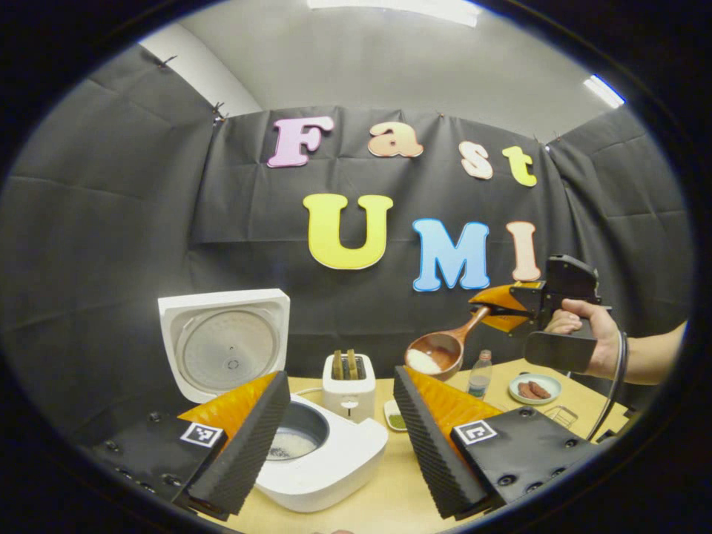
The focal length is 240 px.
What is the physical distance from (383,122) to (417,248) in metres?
0.718

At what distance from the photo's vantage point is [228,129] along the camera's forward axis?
909mm

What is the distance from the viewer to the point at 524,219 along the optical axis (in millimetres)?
938

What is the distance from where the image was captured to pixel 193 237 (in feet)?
2.794

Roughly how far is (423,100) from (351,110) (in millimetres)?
1585

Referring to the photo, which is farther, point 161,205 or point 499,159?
point 499,159

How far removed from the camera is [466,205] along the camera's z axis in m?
0.940

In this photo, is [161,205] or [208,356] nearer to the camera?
[208,356]

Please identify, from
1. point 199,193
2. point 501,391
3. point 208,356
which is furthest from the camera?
point 199,193

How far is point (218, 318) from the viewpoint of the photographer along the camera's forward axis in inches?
13.02

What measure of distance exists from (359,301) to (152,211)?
0.916 meters

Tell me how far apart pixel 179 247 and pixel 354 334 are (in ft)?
2.738

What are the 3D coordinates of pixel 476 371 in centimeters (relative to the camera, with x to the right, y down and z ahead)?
(34.3, 32.5, 53.8)

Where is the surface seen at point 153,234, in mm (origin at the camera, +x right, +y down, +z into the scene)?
(-739, -141, 622)

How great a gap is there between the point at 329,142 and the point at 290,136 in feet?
0.651

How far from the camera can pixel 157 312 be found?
2.043 feet

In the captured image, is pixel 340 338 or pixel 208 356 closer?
pixel 208 356

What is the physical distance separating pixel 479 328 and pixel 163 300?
1074 mm

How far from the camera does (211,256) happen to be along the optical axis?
860 mm

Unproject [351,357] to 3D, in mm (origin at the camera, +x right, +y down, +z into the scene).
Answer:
(-10, 279, 596)

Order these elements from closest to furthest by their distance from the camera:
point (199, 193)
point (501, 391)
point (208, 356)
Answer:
1. point (208, 356)
2. point (501, 391)
3. point (199, 193)

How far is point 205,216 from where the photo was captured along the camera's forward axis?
0.862 meters

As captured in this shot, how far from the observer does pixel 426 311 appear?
93.1cm
